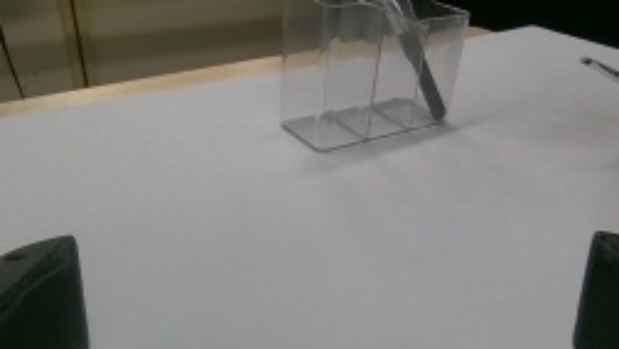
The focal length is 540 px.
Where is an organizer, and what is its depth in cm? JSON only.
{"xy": [374, 52], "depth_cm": 35.2}
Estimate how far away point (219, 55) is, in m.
1.66
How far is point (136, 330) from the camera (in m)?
0.23
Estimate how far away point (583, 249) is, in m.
0.29
